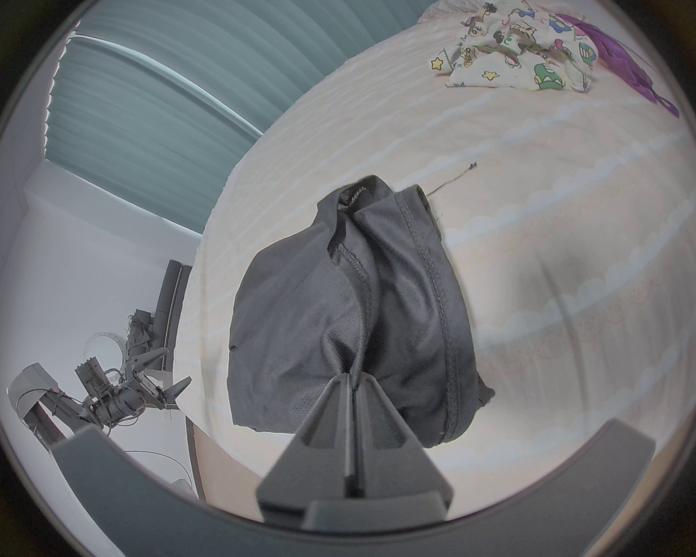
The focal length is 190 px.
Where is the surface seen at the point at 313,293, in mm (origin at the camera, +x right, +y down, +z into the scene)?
(-30, 13, 164)

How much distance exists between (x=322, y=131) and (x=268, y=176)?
0.200 m

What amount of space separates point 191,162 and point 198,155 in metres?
0.107

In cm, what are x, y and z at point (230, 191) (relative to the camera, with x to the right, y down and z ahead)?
(-58.8, -43.6, 79.6)

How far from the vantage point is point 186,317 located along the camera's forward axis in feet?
1.970

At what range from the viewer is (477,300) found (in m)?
0.110

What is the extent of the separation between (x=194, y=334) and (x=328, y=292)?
578mm

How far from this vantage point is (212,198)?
63.86 inches

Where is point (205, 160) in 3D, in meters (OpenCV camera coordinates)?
(-1.248, -1.043, 1.230)

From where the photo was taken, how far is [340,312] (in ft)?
0.455

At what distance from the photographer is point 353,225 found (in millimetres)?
155

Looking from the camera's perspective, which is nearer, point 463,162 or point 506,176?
point 506,176

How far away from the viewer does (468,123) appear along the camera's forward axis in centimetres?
14.5

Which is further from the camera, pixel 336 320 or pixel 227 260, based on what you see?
pixel 227 260

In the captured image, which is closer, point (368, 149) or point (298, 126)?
point (368, 149)

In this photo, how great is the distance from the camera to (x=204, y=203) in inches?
64.59

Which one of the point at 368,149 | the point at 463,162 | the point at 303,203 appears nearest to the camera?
the point at 463,162

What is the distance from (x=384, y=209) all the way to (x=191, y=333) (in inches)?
27.04

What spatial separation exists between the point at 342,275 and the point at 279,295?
0.091 m

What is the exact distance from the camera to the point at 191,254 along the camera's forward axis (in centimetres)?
184.9

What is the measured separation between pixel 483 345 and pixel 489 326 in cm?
1.2

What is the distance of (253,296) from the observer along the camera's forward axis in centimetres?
22.8

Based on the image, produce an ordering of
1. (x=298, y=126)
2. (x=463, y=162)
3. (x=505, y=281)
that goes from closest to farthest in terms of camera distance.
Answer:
(x=505, y=281) < (x=463, y=162) < (x=298, y=126)
